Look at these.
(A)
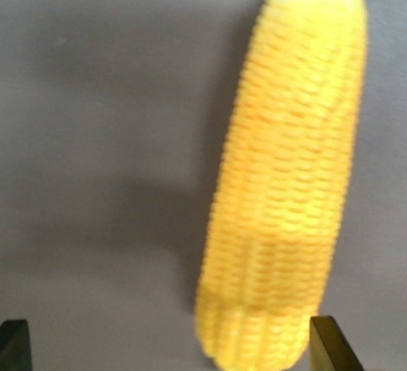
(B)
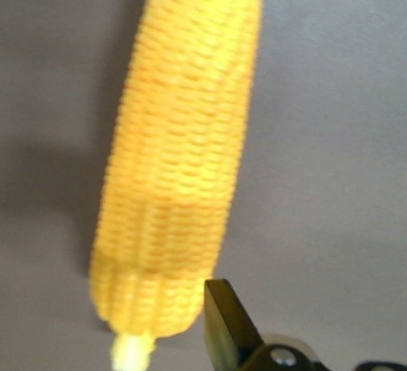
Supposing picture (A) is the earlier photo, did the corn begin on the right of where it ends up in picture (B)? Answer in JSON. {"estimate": "yes"}
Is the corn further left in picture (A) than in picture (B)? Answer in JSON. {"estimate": "no"}
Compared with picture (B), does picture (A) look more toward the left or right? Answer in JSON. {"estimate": "left"}
